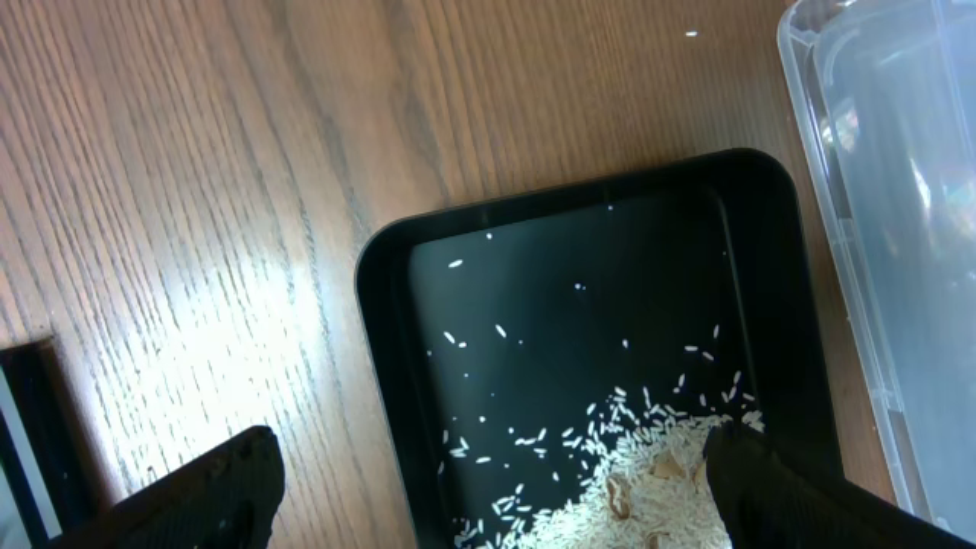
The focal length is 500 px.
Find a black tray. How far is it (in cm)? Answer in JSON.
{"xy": [676, 237], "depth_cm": 24.5}
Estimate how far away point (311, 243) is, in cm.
23.4
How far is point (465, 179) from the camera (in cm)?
23.8
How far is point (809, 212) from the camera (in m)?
0.254
